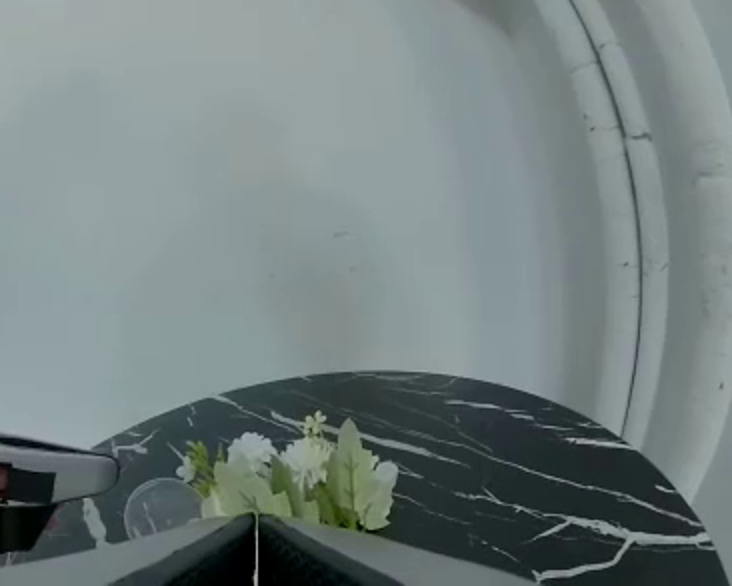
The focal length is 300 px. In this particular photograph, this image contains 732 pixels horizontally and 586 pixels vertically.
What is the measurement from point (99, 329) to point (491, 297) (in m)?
0.900

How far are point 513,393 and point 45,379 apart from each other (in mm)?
975

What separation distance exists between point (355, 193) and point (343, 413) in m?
0.445

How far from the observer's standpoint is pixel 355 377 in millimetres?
589

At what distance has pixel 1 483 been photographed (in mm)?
57

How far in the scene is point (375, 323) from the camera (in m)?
0.667

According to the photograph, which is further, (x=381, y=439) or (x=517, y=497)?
(x=381, y=439)

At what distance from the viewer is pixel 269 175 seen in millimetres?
606

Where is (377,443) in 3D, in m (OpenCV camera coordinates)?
(0.021, 0.177, 0.343)

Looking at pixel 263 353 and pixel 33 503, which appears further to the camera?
pixel 263 353

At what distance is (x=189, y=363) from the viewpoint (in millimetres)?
551

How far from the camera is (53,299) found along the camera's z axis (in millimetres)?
450

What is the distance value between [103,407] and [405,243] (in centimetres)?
78.7

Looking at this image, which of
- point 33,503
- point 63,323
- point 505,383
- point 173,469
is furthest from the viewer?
point 505,383

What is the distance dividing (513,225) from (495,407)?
501 mm

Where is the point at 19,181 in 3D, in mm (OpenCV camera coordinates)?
(-754, -342, 418)

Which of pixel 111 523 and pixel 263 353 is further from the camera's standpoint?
pixel 263 353

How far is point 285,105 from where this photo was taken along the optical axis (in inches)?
24.20

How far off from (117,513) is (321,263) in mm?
561

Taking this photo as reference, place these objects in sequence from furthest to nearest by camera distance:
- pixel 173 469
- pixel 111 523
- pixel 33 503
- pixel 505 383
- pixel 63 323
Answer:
pixel 505 383, pixel 63 323, pixel 173 469, pixel 111 523, pixel 33 503

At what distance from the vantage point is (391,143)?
678 millimetres

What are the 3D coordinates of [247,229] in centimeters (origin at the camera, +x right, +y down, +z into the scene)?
(-23.2, -13.9, 59.3)

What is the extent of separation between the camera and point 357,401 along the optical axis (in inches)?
18.66
